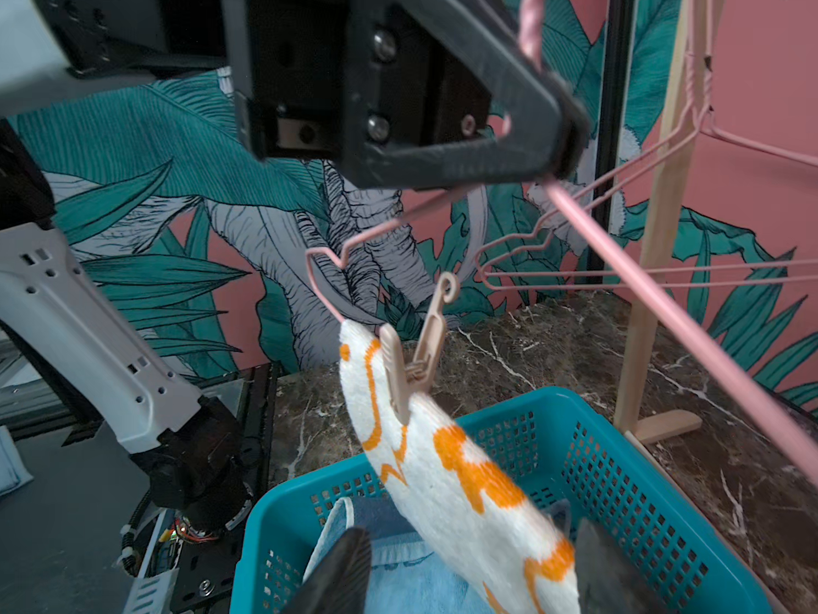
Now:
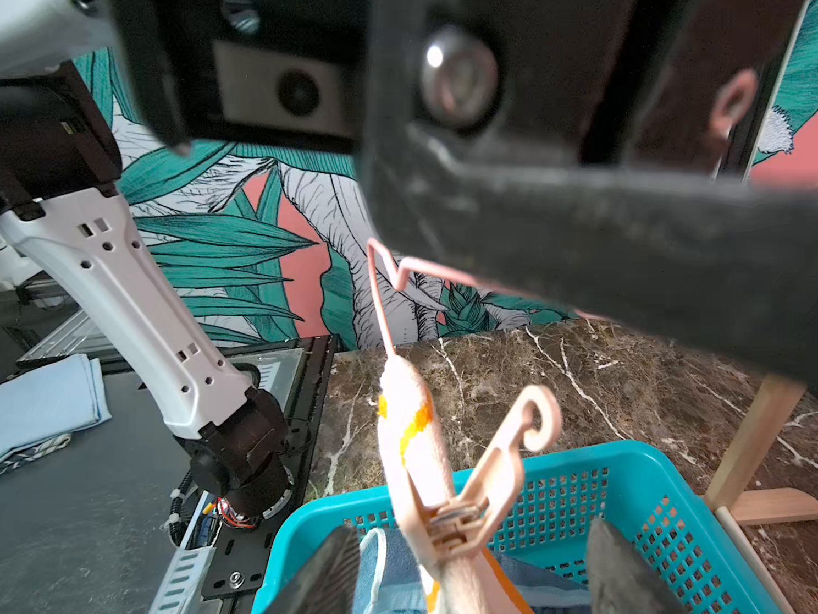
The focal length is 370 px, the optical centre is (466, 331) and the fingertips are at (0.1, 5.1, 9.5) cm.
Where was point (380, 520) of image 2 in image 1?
[344, 491]
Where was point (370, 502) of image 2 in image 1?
[333, 475]
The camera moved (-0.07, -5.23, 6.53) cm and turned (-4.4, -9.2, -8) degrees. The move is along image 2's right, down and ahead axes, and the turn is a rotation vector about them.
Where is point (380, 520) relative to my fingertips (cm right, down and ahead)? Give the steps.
Match in image 1: (344, 491)
Lens distortion: small
Corrected for the turn = (344, 491) rotated by (4.4, 9.2, 8) degrees = (392, 439)
Shift in y = 439 − 520 = -81 px
Pixels from centre = 439 − 331 = 108 px
Depth = (focal length × move down − pixels from centre × move ahead) / shift = (370 × (-5.23) − 108 × 6.53) / (-81) = (-1935.1 − 705.24) / (-81) = -2640.34 / (-81) = 32.6 cm
Right of the camera ≈ -7.7 cm
Down from the camera ≈ 15.5 cm
From the fingertips = (right, down, depth) − fingertips = (-7.7, 15.5, 32.6) − (0.1, 5.1, 9.5) = (-7.8, 10.4, 23.1) cm
Between the fingers? no
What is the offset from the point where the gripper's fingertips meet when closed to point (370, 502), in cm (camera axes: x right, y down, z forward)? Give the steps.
Match in image 1: (333, 475)
Lens distortion: small
Corrected for the turn = (333, 475) rotated by (4.4, 9.2, 8) degrees = (384, 423)
Shift in y = 423 − 502 = -79 px
Pixels from centre = 423 − 331 = 92 px
Depth = (focal length × move down − pixels from centre × move ahead) / shift = (370 × (-5.23) − 92 × 6.53) / (-79) = (-1935.1 − 600.76) / (-79) = -2535.86 / (-79) = 32.1 cm
Right of the camera ≈ -8.4 cm
Down from the camera ≈ 13.9 cm
From the fingertips = (right, down, depth) − fingertips = (-8.4, 13.9, 32.1) − (0.1, 5.1, 9.5) = (-8.5, 8.8, 22.6) cm
Between the fingers? no
